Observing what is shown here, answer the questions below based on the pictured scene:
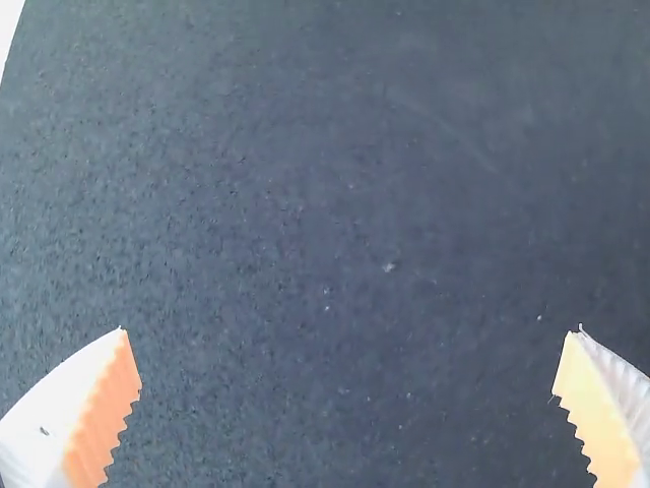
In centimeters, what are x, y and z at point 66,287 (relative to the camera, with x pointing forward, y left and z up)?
(29.7, 17.0, -2.0)

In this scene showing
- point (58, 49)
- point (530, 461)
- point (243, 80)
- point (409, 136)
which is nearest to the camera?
point (530, 461)

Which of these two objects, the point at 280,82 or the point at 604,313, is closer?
the point at 604,313

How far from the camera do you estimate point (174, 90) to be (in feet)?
1.06

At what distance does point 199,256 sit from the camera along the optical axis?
0.956ft

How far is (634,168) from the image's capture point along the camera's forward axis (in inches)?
10.86

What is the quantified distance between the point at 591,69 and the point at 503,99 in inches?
2.58

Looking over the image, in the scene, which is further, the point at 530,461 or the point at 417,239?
the point at 417,239

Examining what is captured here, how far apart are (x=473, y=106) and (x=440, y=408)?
162 millimetres

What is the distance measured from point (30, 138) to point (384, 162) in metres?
0.25

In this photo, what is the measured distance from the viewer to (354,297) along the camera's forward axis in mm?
276

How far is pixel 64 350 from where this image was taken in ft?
0.94

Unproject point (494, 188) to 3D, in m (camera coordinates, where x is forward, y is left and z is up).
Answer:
(0.282, -0.075, 0.034)

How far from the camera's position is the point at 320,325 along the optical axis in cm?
27.5

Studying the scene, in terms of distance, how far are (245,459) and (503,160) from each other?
205 mm

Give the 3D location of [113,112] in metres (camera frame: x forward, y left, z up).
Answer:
(0.325, 0.154, 0.092)

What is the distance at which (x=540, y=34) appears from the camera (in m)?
0.30

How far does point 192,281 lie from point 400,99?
15.1cm

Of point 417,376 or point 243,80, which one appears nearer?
point 417,376

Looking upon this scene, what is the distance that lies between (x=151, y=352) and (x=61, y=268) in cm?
8.4

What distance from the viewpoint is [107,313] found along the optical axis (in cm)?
28.9

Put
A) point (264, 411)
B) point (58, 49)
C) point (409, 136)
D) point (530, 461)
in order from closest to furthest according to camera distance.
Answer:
point (530, 461) < point (264, 411) < point (409, 136) < point (58, 49)

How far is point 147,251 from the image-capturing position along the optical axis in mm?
296
